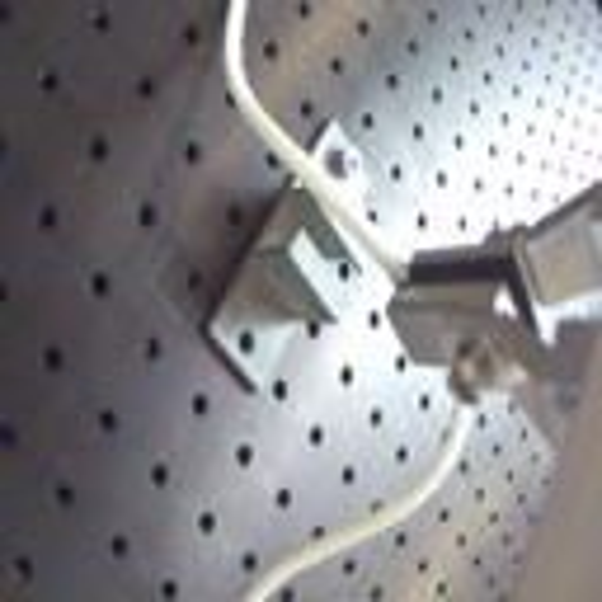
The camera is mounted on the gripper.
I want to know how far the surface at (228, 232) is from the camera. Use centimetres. 18.6 centimetres.
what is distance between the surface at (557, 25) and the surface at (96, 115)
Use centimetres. 36.1 centimetres.
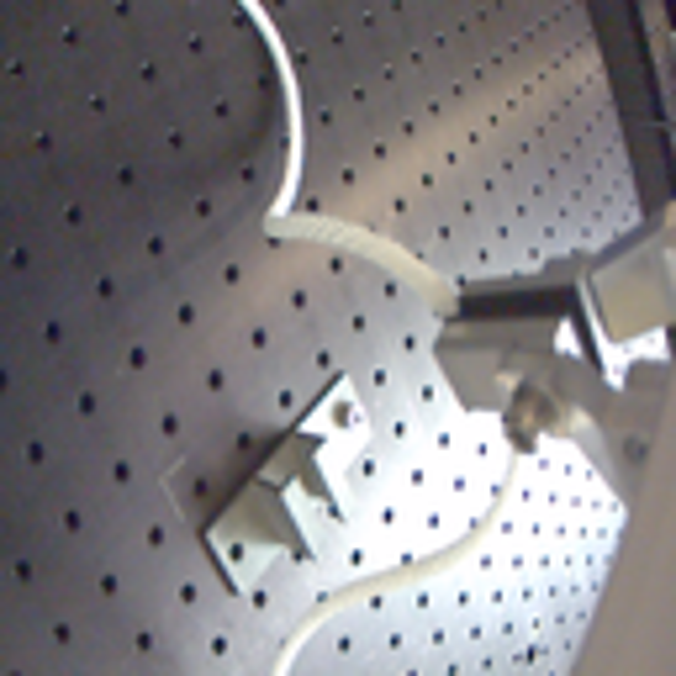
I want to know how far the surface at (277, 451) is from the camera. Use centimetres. 24.4 centimetres.
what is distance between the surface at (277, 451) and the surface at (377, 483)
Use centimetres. 6.4 centimetres.
